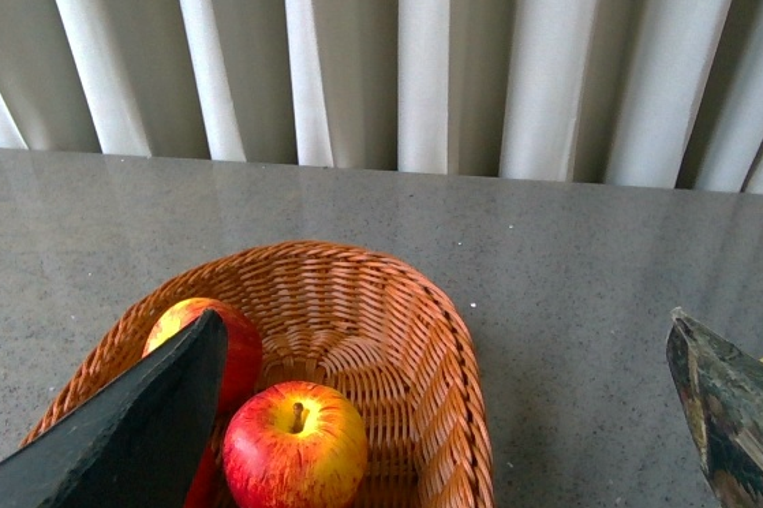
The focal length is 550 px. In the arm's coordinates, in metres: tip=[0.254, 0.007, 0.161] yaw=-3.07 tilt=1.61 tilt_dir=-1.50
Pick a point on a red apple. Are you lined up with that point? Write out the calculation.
Red apple: pixel (294, 443)
Where the gripper would land if it went straight down: below the image
Offset right in the image ≈ -0.052 m
Offset up in the image ≈ 0.099 m
Image right, in the arm's axes = (cos(yaw), sin(yaw)) = (cos(-3.07), sin(-3.07)) = (-0.997, -0.072)
Image up, in the arm's axes = (-sin(yaw), cos(yaw)) = (0.072, -0.997)
Move = offset right × image right + offset up × image up = -0.052 × (-0.997, -0.072) + 0.099 × (0.072, -0.997) = (0.059, -0.095) m
New position = tip + move = (0.254, 0.007) + (0.059, -0.095) = (0.313, -0.088) m
Distance to move = √(0.059² + (-0.095)²) = 0.112 m
Lined up (within 0.02 m)? 0.112 ≥ 0.02, so no
